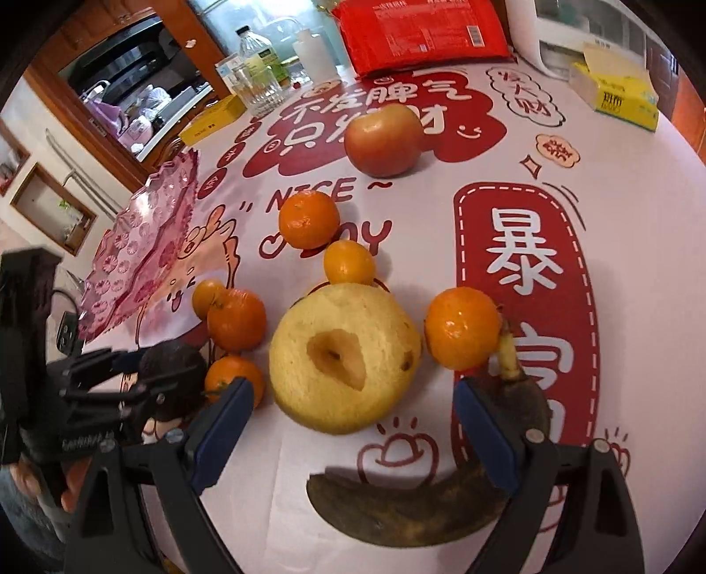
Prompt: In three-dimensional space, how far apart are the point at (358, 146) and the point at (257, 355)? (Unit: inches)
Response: Roughly 6.8in.

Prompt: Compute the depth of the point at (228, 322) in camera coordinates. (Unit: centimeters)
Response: 16.0cm from the camera.

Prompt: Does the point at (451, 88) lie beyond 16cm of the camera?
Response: yes

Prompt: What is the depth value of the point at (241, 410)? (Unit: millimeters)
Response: The point at (241, 410) sits about 98mm away.

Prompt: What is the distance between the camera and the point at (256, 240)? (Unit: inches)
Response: Looks like 9.2in.

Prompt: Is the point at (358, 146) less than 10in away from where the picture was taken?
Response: yes

